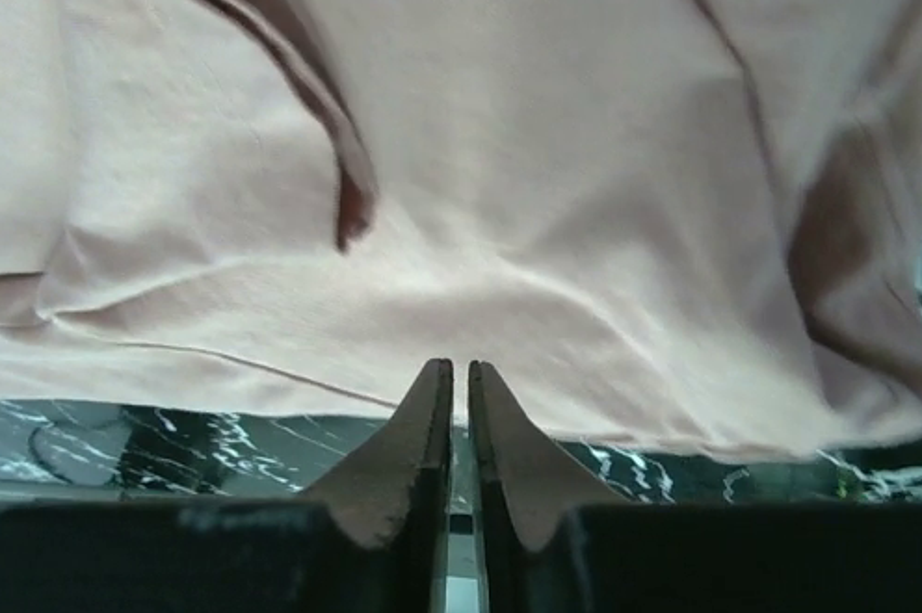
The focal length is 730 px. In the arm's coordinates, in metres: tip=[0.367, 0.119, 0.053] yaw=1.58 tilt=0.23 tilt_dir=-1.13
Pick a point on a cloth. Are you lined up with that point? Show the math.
Cloth: at (255, 121)
Spot straight below the gripper: (483, 263)
Gap right in the image: about -0.047 m
Gap up in the image: about 0.032 m
Image right, in the arm's axes = (cos(yaw), sin(yaw)) = (cos(1.58), sin(1.58)) = (-0.009, 1.000)
Image up, in the arm's axes = (-sin(yaw), cos(yaw)) = (-1.000, -0.009)
Move = gap right * image right + gap up * image up = -0.047 * (-0.009, 1.000) + 0.032 * (-1.000, -0.009) = (-0.032, -0.047) m
New position = tip + move = (0.367, 0.119) + (-0.032, -0.047) = (0.335, 0.072) m
Distance to move = sqrt((-0.032)^2 + (-0.047)^2) = 0.057 m
Lined up (within 0.02 m)? 0.057 >= 0.02, so no
